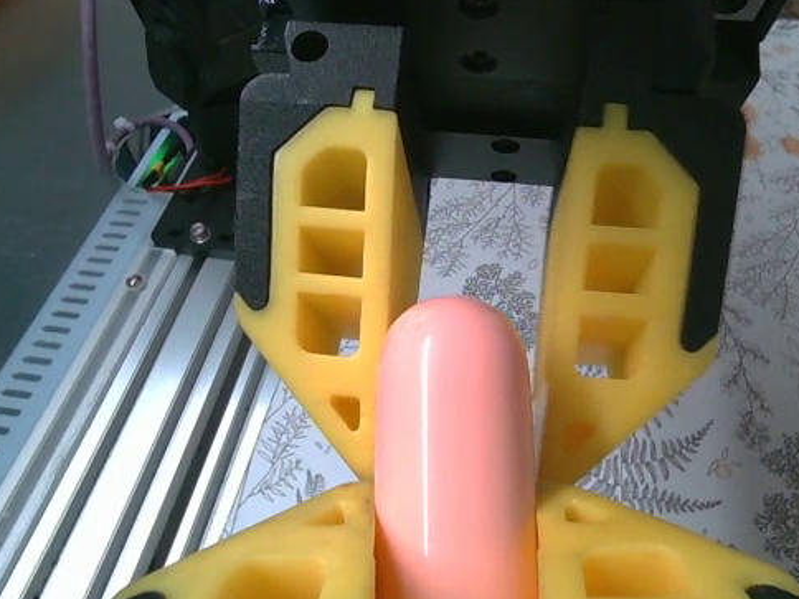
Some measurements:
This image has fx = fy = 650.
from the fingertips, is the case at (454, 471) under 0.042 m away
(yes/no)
yes
